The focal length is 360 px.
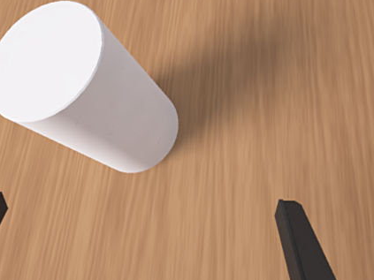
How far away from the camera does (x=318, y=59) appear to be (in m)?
0.169

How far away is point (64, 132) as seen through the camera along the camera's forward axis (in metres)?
0.121

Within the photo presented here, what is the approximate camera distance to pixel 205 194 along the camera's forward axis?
6.53 inches

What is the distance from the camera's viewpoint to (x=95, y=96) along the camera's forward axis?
0.373 feet

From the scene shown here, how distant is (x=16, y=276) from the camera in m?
0.182

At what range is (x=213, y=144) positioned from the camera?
0.564 ft

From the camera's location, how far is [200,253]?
15.9cm

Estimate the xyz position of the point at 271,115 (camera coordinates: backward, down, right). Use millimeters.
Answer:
(-168, -12, 39)

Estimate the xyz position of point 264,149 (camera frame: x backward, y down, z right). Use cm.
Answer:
(-16.4, 0.4, 3.5)

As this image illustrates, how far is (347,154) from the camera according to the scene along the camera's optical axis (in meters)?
0.153
